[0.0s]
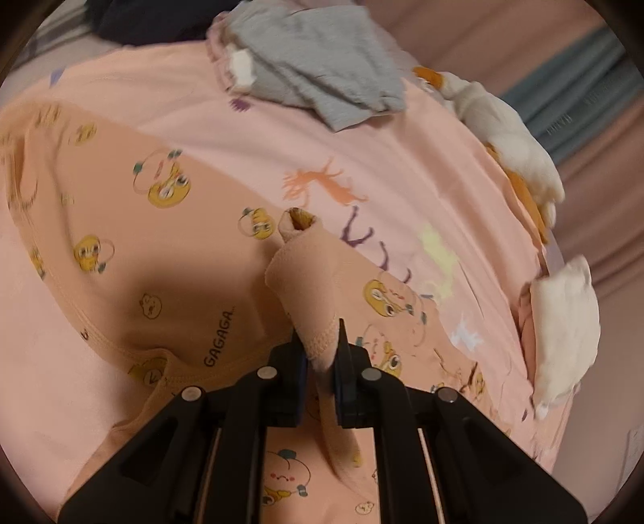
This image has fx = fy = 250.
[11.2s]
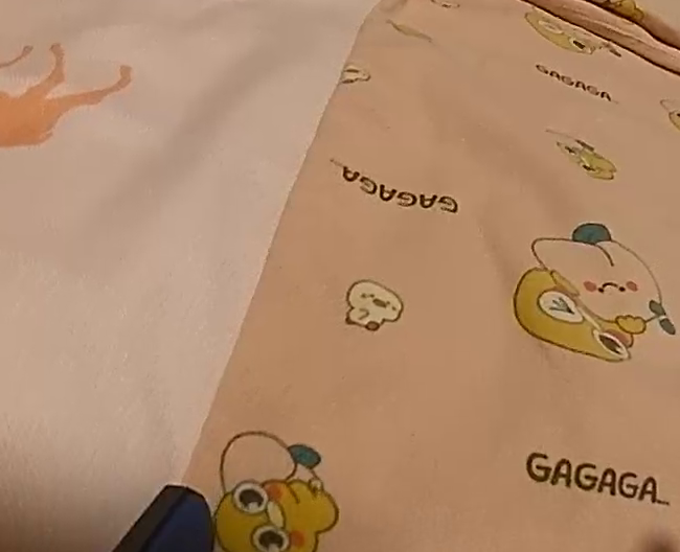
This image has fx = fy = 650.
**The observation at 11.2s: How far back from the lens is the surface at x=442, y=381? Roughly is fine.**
approx. 13 cm

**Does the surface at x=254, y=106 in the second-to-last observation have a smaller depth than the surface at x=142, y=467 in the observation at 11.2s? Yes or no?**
no

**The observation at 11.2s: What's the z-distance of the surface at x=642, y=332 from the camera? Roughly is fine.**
approx. 15 cm

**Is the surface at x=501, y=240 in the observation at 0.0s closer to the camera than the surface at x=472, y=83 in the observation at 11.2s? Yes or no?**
no

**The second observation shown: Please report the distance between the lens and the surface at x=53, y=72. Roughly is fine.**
approx. 16 cm

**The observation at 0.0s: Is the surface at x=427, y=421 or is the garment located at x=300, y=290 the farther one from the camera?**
the garment located at x=300, y=290

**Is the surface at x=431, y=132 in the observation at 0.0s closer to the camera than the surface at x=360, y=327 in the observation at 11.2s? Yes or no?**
no

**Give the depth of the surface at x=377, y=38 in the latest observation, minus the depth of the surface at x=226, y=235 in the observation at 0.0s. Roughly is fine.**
7 cm

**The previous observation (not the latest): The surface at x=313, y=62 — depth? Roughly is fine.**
approx. 22 cm

